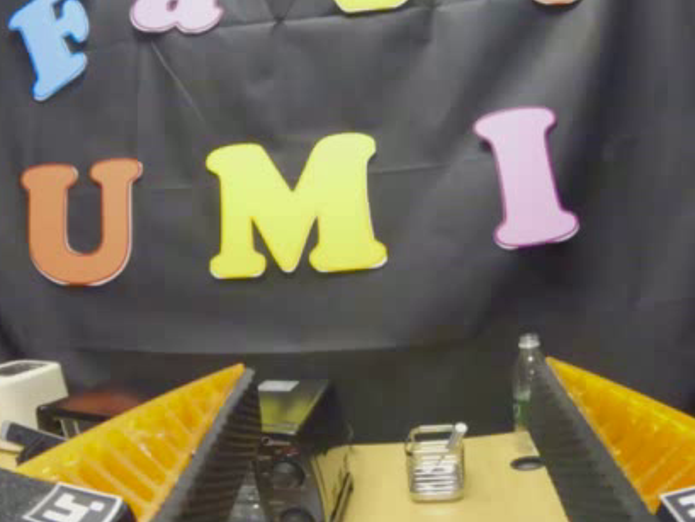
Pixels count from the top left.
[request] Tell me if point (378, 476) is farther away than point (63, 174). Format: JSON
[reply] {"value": false}
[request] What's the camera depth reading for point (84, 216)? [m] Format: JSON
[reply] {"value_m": 1.146}
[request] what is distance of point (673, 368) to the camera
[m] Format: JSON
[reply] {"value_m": 0.904}
